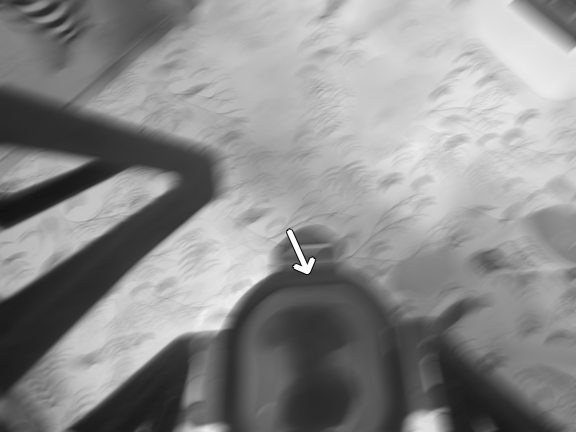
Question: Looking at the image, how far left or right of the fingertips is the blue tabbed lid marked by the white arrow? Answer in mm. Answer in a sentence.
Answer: The arm's lateral step to align the jaws with the blue tabbed lid marked by the white arrow is 4 mm left.

